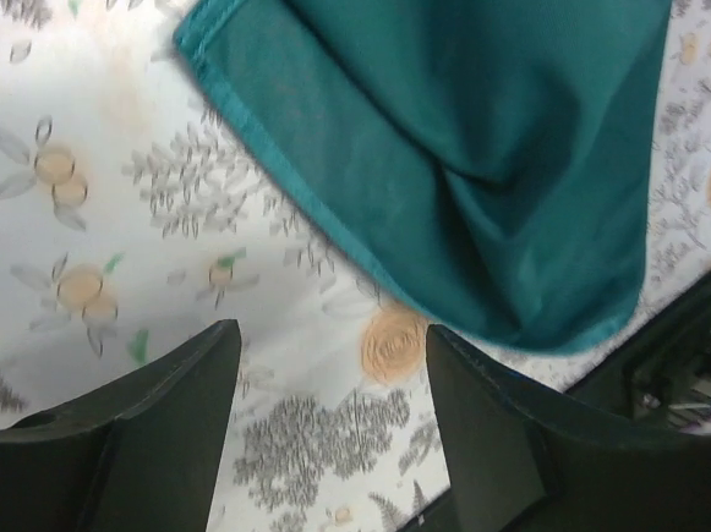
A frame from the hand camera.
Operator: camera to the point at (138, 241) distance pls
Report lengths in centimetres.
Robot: 14.6 cm
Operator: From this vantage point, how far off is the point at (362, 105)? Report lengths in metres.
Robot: 0.171 m
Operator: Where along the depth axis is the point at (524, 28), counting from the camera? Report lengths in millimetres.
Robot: 146 mm
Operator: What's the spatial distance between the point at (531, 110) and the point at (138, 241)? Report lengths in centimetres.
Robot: 13.3 cm
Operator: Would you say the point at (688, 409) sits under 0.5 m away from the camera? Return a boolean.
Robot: true
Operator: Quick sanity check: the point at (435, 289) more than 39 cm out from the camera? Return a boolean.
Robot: false
